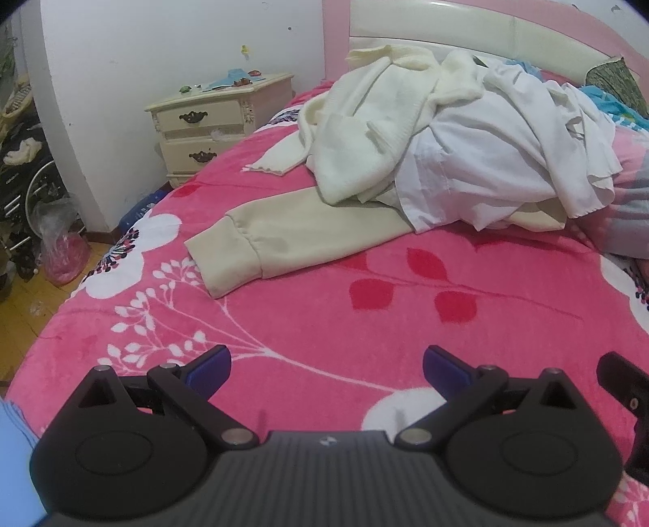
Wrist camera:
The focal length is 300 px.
The 3D distance between the surface at 480,399 and the surface at 507,242 comes to 0.349m.
Seen from the camera, the surface at 179,68 lies further off than the surface at 507,242 by about 0.882m.
Relative to the camera, the surface at 504,236 sits at a depth of 0.358m.
The surface at 217,93 is at a depth of 0.935m.
